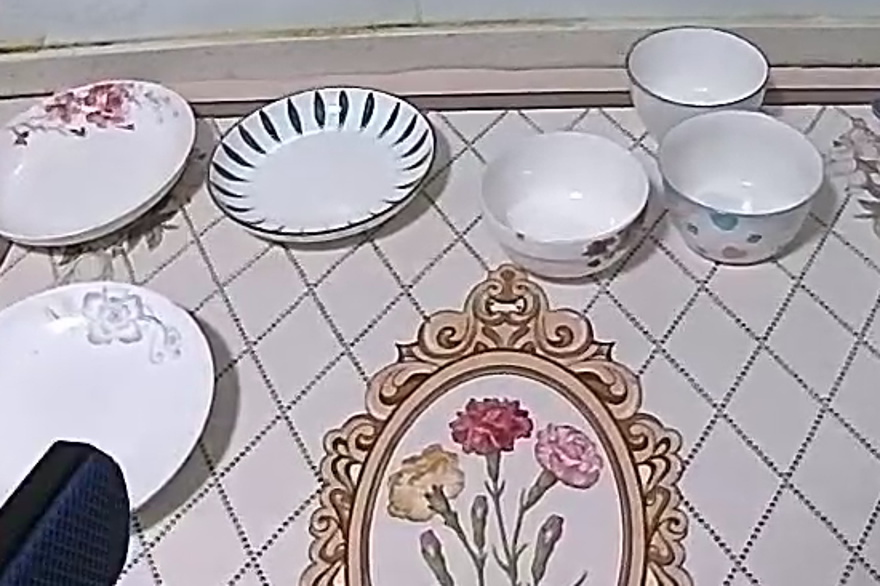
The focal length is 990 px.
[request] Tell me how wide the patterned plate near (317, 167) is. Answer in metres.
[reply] roughly 0.176 m
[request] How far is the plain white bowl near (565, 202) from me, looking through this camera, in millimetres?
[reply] It's 688 mm away.
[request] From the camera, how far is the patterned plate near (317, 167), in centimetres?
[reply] Its depth is about 75.8 cm.
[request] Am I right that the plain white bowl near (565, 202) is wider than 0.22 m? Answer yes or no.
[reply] no
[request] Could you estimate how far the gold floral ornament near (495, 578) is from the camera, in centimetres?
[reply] It's roughly 48.9 cm from the lens.
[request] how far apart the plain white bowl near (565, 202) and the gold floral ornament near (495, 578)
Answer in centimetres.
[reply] Straight line: 28.0 cm.
